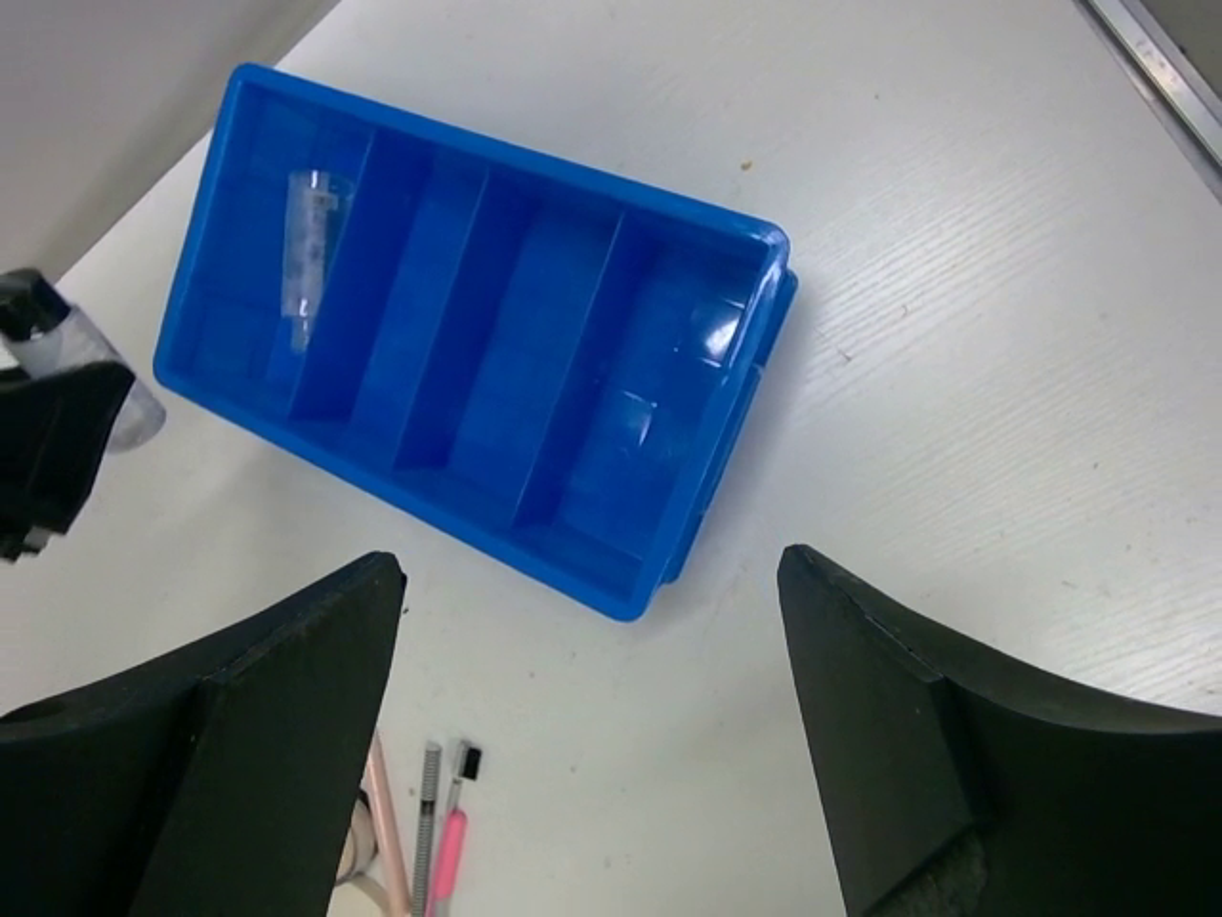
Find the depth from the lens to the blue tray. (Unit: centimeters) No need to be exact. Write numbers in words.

forty-six centimetres

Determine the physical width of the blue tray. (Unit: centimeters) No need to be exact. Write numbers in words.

nineteen centimetres

